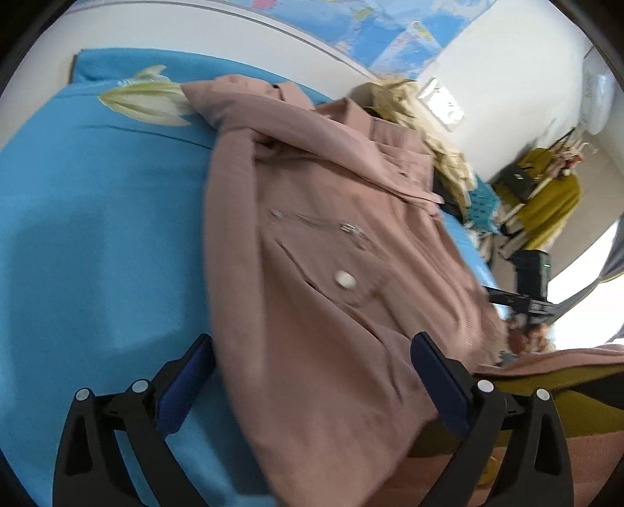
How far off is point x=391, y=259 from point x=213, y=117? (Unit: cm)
Approximately 22.8 centimetres
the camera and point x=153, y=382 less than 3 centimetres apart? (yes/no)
No
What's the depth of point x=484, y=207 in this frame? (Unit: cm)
Approximately 80.5 centimetres
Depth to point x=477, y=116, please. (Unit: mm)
Approximately 576 millimetres
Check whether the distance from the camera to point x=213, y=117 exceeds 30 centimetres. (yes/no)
No
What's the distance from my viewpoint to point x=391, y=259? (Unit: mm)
Approximately 226 millimetres
